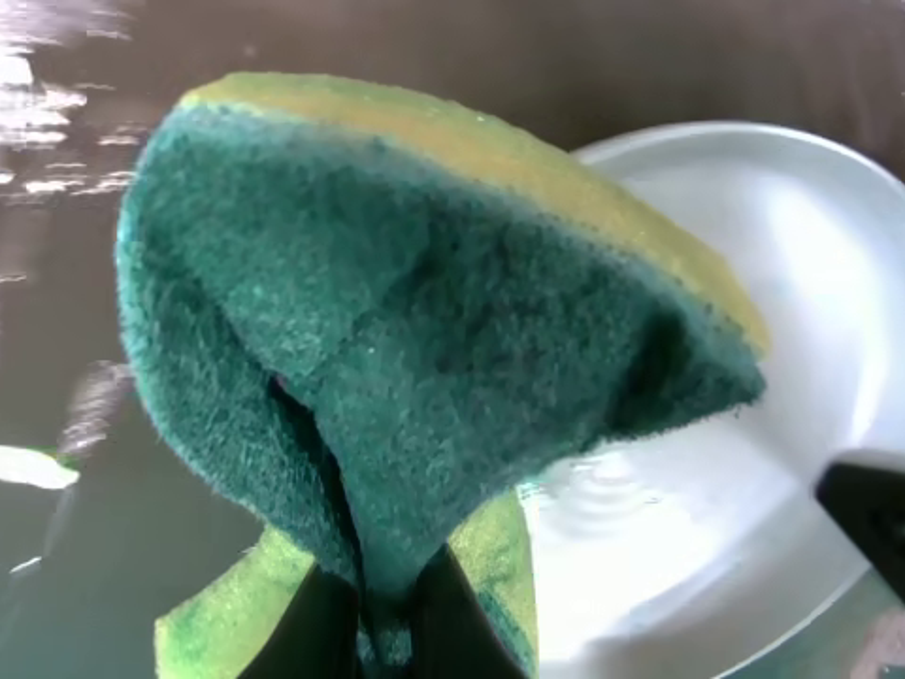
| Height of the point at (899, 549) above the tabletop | 0.030 meters |
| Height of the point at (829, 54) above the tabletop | 0.000 meters |
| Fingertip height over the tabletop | 0.074 meters |
